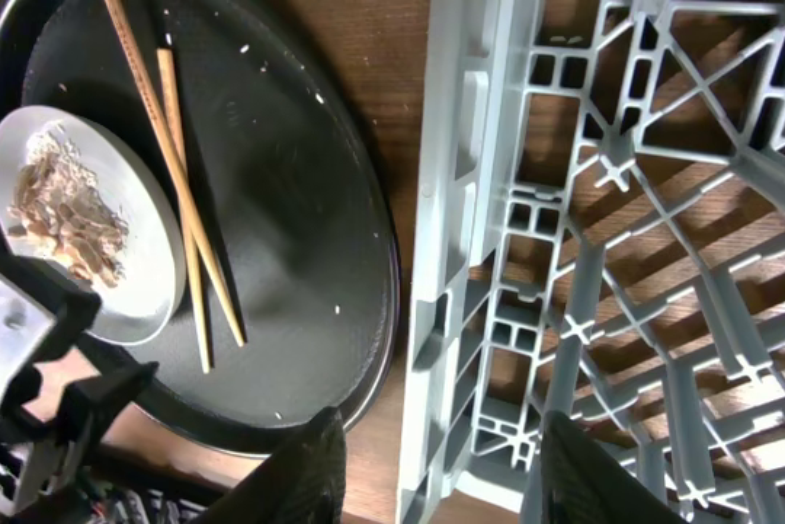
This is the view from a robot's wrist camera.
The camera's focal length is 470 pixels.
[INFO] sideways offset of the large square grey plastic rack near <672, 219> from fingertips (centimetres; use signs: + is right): 10
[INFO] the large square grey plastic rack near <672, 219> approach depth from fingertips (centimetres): 12
